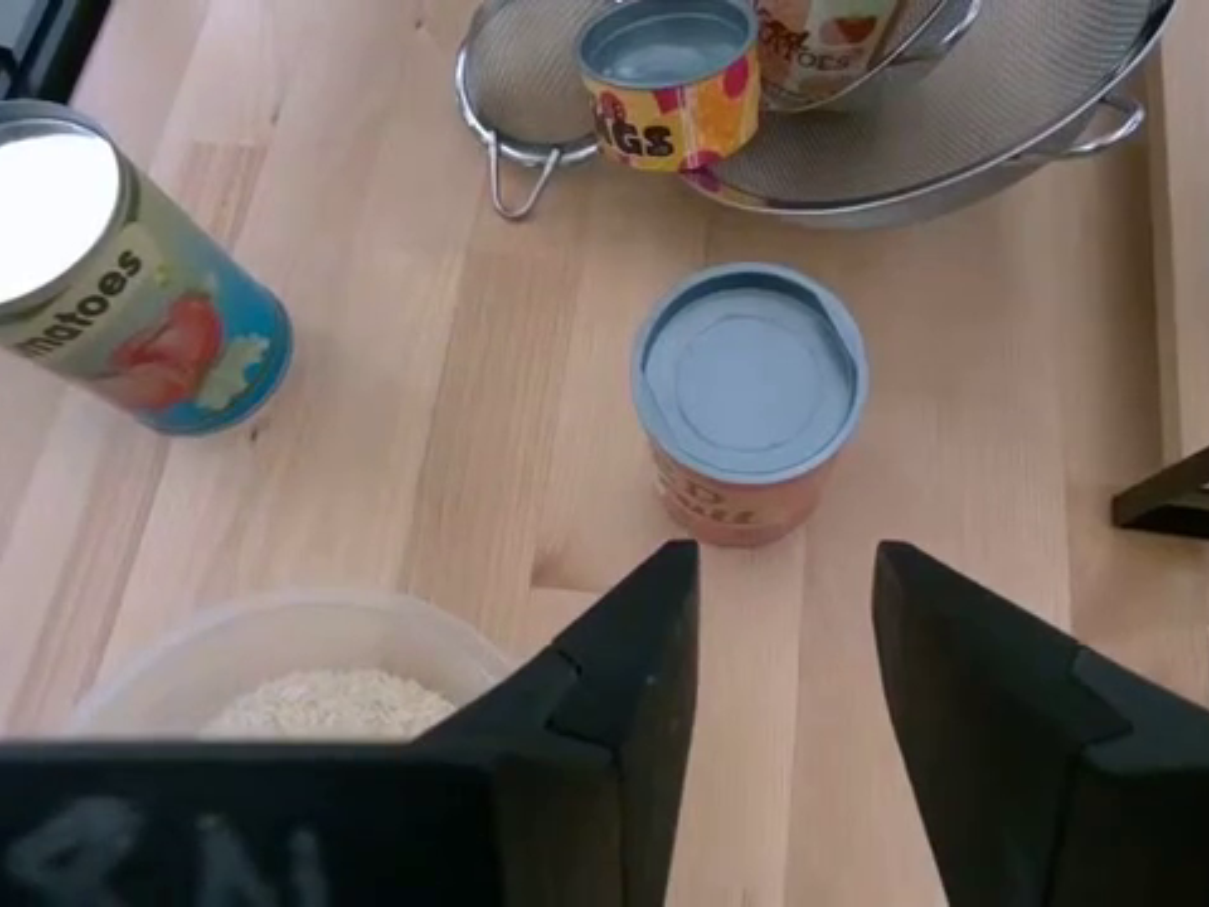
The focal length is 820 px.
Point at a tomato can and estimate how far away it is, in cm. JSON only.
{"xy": [89, 265], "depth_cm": 21.7}
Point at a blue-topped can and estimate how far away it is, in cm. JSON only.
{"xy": [751, 404], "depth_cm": 22.1}
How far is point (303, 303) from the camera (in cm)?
31.8
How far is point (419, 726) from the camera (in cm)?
24.7
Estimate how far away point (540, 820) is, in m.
0.039
